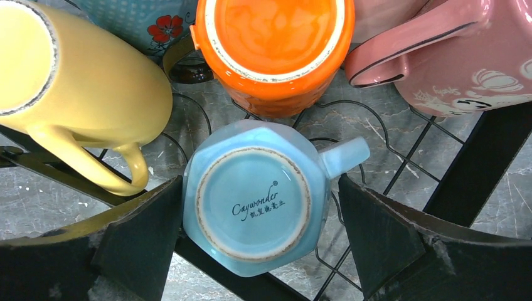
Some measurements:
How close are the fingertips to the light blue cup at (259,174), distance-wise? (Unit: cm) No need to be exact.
Distance is 3 centimetres.
